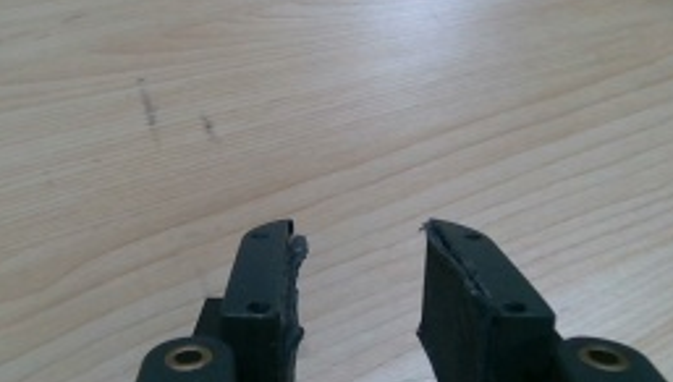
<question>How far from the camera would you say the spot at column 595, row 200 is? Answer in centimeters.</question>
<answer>21.5</answer>
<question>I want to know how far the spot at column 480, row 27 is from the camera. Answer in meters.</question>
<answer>0.276</answer>
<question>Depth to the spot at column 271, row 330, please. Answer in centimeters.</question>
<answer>7.6</answer>
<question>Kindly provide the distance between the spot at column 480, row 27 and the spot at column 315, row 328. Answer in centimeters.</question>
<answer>17.1</answer>
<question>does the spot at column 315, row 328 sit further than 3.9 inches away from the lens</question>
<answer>Yes.</answer>
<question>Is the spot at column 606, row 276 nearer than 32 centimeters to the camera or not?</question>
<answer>Yes.</answer>
